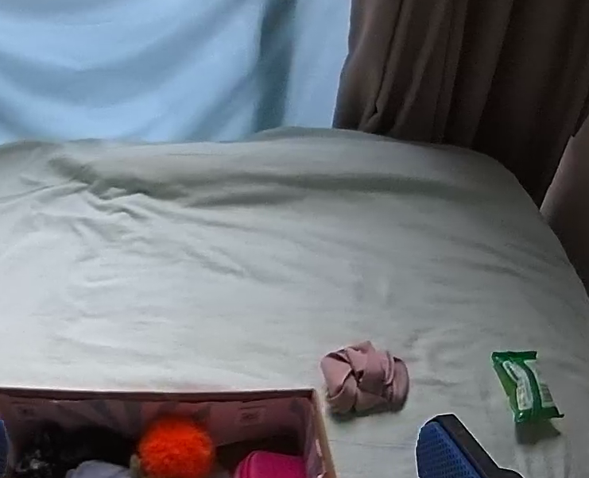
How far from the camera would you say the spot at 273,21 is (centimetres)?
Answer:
Approximately 96.2 centimetres
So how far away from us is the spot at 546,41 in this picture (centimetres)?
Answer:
Approximately 85.6 centimetres
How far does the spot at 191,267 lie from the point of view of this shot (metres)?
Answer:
Approximately 0.653 metres
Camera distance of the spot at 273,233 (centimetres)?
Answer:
Approximately 72.2 centimetres
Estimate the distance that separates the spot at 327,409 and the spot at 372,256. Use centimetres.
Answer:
Approximately 25.8 centimetres
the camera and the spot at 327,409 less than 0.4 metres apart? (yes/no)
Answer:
No
